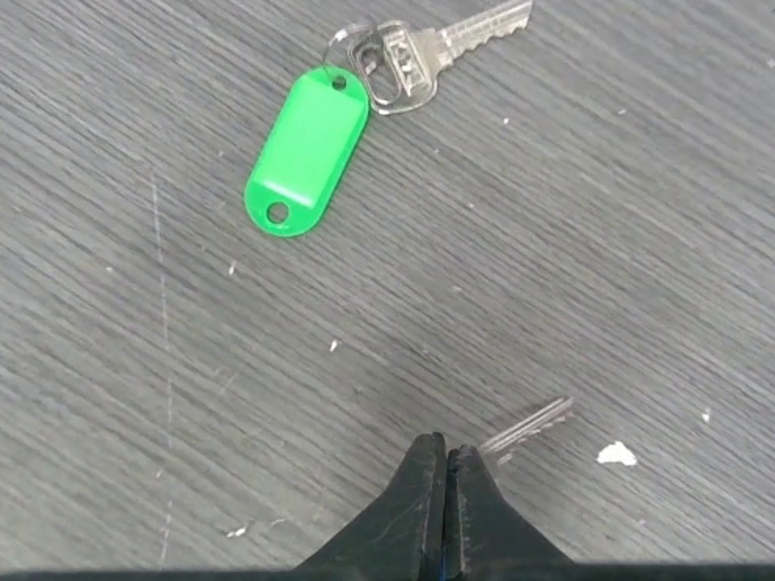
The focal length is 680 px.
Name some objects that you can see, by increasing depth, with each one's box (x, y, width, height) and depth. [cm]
- green key tag: [244, 66, 125, 170]; 18.2 cm
- silver key: [479, 396, 96, 63]; 18.4 cm

